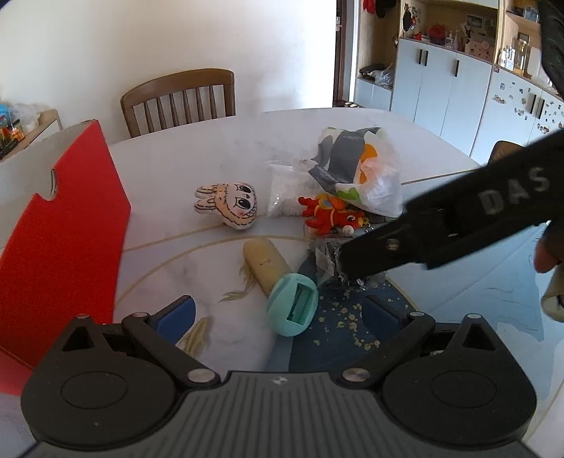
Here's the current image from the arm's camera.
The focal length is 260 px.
**what is distance between the spot at pixel column 313, row 289 and the spot at pixel column 300, row 100
I need it in meters. No need to be exact.**
I get 1.17 metres.

**The spot at pixel column 439, row 76 is how far from the camera? I need it in meters. No need to be exact.**
About 1.47 metres.

**i need the depth for the spot at pixel column 302, row 175
I need it in meters. No need to be exact.**
The spot at pixel column 302, row 175 sits about 0.23 metres away.

**Depth-wise, which is further back, the spot at pixel column 103, row 52 or the spot at pixel column 226, row 276?**
The spot at pixel column 103, row 52, I'd say.

**Is the spot at pixel column 313, row 289 in excess of 0.11 metres from the lens?**
yes

**What's the length of the vector from the spot at pixel column 103, row 52 to the spot at pixel column 428, row 95? I need it in meters. No need to be exact.**
2.16 metres or so.

**Distance of the spot at pixel column 300, row 100 from the lens? I need it in meters. No need to be exact.**
1.12 metres from the camera.

